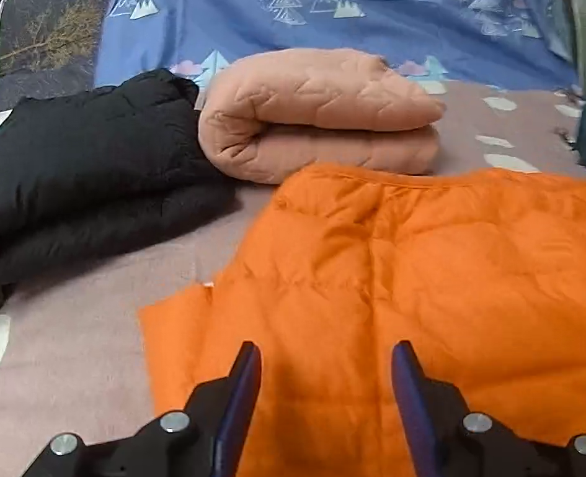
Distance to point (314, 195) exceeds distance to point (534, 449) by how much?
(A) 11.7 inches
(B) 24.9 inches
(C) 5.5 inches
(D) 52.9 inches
(C)
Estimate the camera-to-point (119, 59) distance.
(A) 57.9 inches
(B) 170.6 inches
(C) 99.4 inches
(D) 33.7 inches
(D)
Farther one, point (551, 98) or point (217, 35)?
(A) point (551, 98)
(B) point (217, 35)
(B)
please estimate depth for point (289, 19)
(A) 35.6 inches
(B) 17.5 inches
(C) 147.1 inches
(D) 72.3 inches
(A)
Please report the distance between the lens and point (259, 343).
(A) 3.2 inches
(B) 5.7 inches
(B)
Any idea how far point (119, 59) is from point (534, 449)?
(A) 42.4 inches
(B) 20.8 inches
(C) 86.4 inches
(A)
